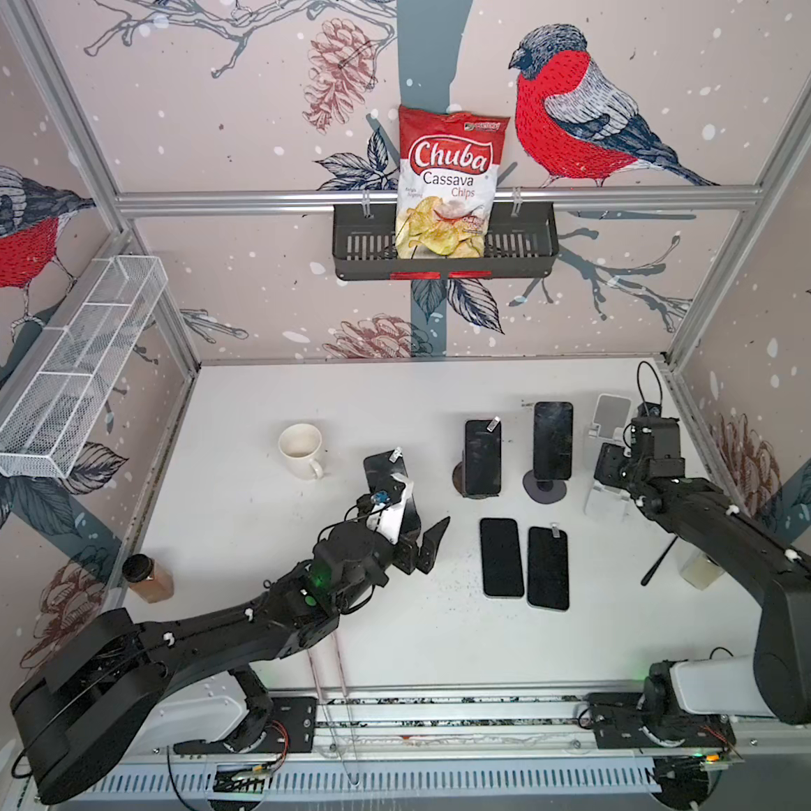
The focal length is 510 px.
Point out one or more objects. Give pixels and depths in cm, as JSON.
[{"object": "purple-edged black phone", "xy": [482, 448], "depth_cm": 95.7}, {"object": "grey round base stand", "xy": [546, 490], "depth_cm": 100.4}, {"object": "white ceramic mug", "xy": [300, 443], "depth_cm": 100.2}, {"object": "wooden base phone stand", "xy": [456, 474], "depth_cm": 102.1}, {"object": "tall black phone", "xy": [553, 449], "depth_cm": 94.3}, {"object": "aluminium front rail", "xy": [553, 726], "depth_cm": 75.6}]
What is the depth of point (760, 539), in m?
0.526
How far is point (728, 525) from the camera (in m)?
0.559
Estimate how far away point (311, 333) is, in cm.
123.3
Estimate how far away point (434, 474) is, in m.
1.037
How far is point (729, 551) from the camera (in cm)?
54.4
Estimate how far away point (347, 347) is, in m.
1.262
